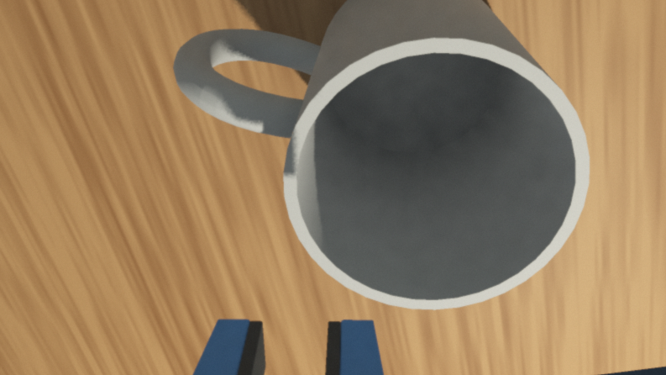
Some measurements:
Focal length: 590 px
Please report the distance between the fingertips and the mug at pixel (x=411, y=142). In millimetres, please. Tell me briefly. The distance from the fingertips to the mug at pixel (x=411, y=142) is 128 millimeters.
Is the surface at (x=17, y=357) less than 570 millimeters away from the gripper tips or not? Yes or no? yes
